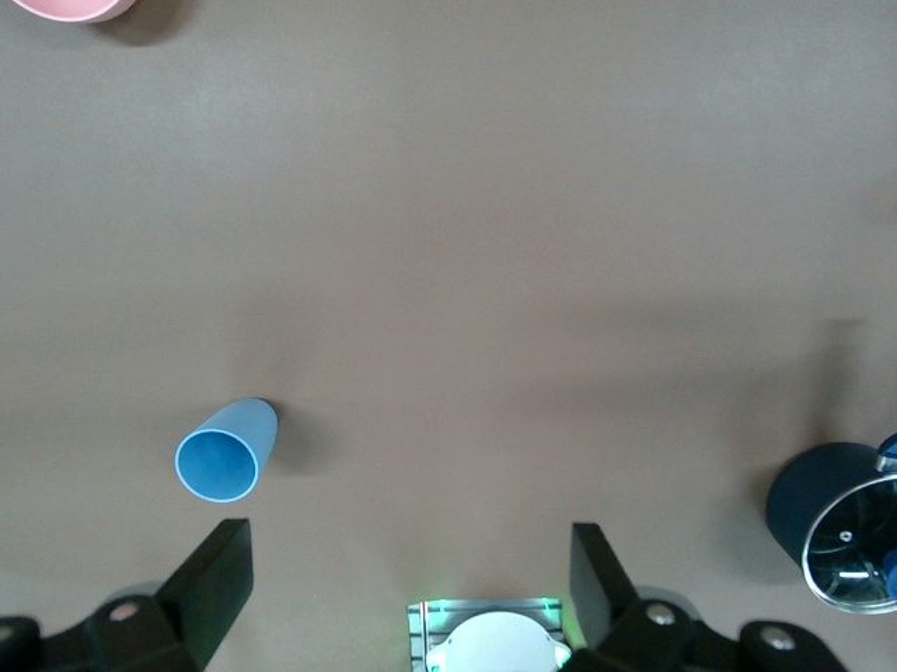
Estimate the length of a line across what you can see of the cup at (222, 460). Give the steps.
Physical size ≈ 10.9 cm
Endpoints: (187, 489), (276, 416)
Size in the image = √((276 - 187)² + (489 - 416)²) = 115 px
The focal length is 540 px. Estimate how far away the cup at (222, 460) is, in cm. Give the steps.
Depth = focal length × physical size / size in the image = 540 × 10.9 / 115 = 51.2 cm
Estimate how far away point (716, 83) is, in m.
0.507
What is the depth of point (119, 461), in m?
0.620
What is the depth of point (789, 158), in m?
0.527
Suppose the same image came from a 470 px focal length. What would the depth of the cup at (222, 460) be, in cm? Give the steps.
Depth = focal length × physical size / size in the image = 470 × 10.9 / 115 = 44.5 cm
